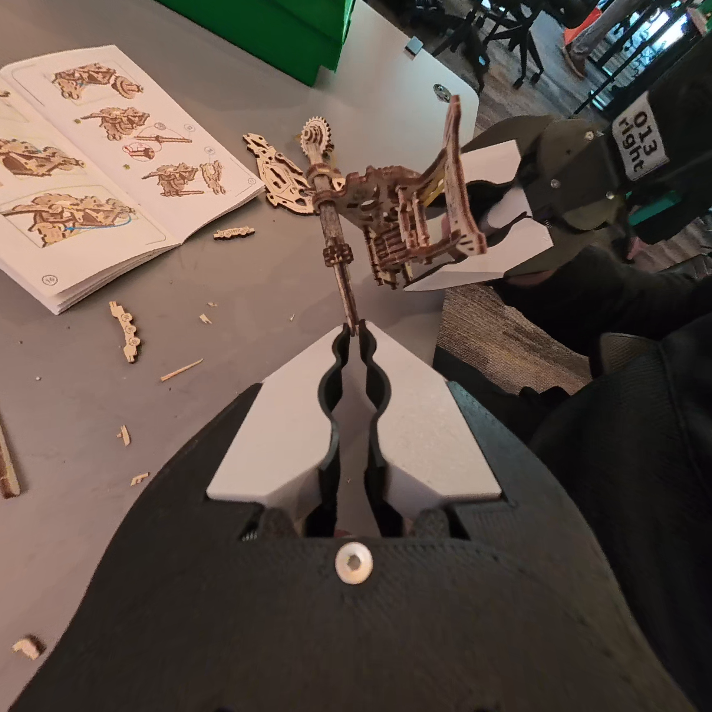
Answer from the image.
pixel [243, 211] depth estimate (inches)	9.9
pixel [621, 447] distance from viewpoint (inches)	7.3
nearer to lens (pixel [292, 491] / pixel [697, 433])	pixel [292, 491]
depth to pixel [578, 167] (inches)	7.6
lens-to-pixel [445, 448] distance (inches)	2.9
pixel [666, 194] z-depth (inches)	74.3
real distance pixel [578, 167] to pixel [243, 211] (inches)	9.7
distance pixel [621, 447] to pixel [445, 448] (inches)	7.3
